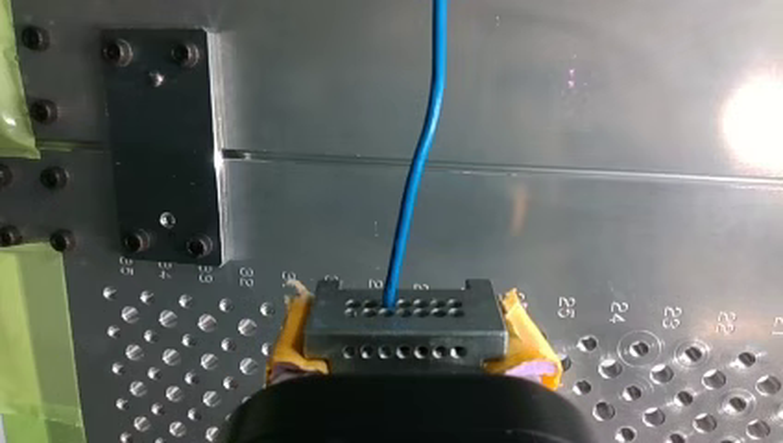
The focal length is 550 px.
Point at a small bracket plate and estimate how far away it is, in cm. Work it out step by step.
Position in the image: (156, 59)
Edges: (154, 29), (174, 261)
Apparent size = √((174 − 154)² + (261 − 29)²) = 233 px
Actual size ≈ 9.8 cm
Depth = focal length × actual size ÷ apparent size = 550 × 9.8 ÷ 233 = 23.1 cm
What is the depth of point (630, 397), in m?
0.232
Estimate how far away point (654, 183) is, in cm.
20.9
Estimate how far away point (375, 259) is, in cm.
23.8
